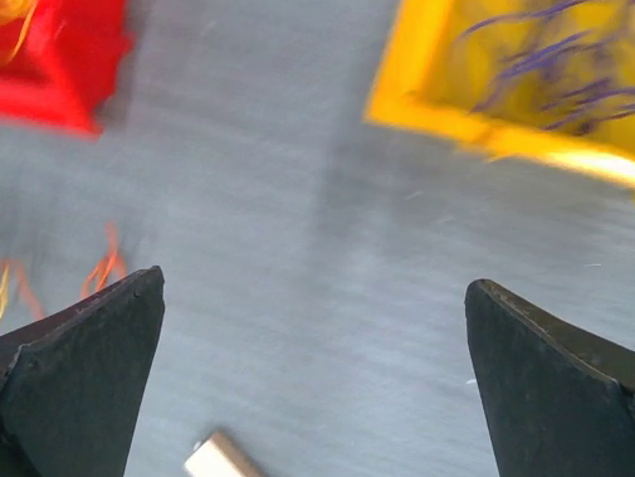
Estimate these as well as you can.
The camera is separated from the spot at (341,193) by 30.7 centimeters.
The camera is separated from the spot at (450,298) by 30.0 centimeters.
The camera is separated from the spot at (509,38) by 27.6 centimeters.
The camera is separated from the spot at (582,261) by 28.4 centimeters.
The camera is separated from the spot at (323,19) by 29.9 centimeters.
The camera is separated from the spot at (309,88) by 30.4 centimeters.
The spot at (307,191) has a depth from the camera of 31.1 centimeters.
